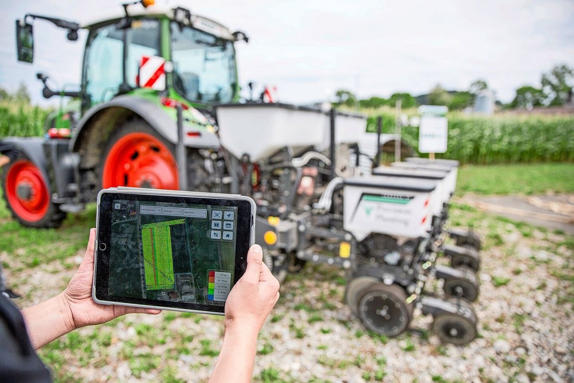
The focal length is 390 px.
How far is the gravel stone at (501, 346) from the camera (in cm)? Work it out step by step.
Edge pixels: (493, 346), (510, 346)
Physical size ≈ 12.3 cm
Size in the image = 510 - 493 = 17 px
Distance from the camera = focal length × physical size / size in the image = 390 × 12.3 / 17 = 282.2 cm
